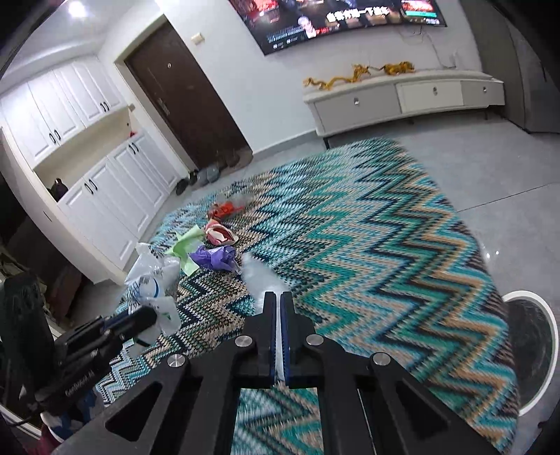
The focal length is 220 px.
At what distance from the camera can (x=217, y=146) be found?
2.237m

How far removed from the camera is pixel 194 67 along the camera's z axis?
1532 millimetres

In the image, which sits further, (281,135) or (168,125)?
(168,125)

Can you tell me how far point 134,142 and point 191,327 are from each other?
92.28 inches

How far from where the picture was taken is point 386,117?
44.54 inches

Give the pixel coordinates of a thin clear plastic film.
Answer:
[257,273]

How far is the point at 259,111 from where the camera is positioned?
4.757 feet

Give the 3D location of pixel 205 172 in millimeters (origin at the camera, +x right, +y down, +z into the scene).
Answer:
(-730, -730, 2034)

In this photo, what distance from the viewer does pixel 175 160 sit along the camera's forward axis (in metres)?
2.182

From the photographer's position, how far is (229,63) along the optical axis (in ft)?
3.756

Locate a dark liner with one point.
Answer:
(551, 336)

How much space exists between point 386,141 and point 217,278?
365mm

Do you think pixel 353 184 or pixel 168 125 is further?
pixel 168 125

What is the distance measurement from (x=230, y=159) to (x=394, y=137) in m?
1.496

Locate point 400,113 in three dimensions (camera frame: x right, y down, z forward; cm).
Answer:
(84.7, -88.8, 109.3)

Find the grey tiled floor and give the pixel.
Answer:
[508, 175]

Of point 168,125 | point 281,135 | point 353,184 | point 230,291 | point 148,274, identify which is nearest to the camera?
point 148,274

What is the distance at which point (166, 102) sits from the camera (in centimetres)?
181.8

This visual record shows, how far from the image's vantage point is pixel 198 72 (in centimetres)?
158.0

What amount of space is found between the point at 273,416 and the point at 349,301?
11.9cm
